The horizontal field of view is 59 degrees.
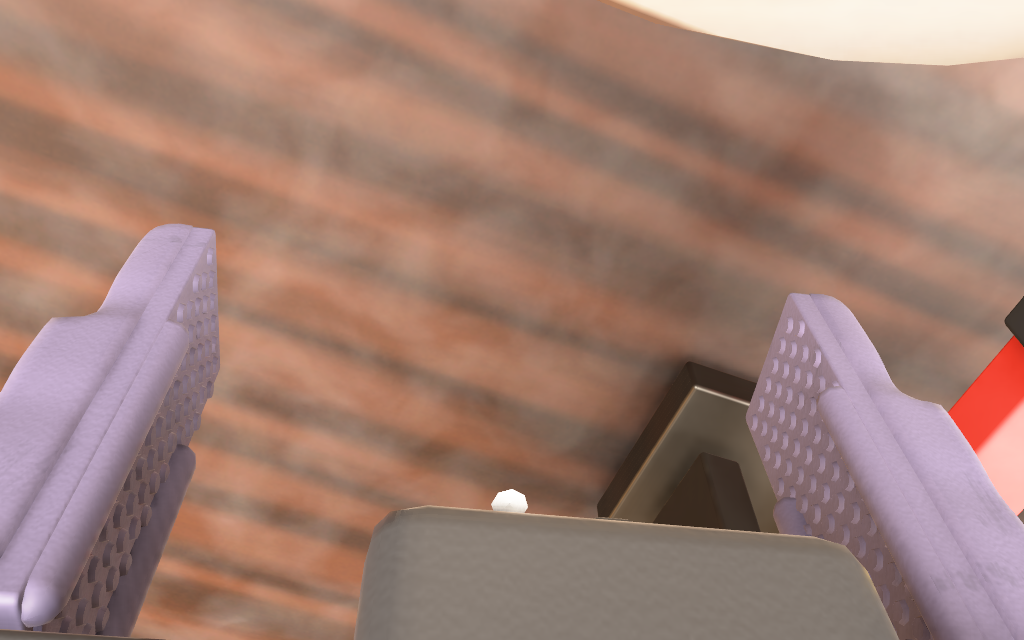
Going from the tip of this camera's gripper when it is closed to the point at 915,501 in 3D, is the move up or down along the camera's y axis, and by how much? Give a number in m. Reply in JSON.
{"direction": "down", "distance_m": 0.021}

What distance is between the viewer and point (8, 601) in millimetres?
83

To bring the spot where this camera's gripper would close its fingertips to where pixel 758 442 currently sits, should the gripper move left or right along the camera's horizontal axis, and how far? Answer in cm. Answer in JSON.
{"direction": "right", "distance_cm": 4.6}

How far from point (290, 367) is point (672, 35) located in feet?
0.659

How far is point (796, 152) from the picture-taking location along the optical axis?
331 millimetres

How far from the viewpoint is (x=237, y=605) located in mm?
465

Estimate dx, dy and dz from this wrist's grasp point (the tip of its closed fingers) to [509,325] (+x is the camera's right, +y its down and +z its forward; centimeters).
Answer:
(0.1, 0.1, 21.3)

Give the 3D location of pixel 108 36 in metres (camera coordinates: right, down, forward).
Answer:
(-0.134, -0.094, 0.305)

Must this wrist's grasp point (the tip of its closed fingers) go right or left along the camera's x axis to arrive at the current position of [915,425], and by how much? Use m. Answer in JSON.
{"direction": "right", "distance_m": 0.057}

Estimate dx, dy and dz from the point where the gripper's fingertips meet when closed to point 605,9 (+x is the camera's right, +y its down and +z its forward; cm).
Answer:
(3.3, -10.4, 14.4)

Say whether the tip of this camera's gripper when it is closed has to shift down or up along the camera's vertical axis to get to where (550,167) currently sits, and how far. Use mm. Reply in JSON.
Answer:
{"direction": "up", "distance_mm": 57}

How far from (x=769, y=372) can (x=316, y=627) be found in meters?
0.379

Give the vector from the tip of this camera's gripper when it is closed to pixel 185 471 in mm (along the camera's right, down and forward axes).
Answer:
(-45, 20, -26)

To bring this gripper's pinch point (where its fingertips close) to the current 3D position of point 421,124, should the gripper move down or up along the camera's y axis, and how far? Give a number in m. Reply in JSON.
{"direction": "up", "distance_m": 0.071}

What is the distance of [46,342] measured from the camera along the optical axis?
0.374 ft

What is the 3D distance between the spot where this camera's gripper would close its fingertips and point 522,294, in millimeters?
206

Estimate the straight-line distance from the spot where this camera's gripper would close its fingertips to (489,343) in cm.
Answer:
21.9

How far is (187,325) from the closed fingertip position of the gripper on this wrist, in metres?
0.052

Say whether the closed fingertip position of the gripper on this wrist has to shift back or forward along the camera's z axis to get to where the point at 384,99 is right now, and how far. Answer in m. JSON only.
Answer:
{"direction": "forward", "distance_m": 0.160}

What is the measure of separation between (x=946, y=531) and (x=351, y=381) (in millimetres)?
302
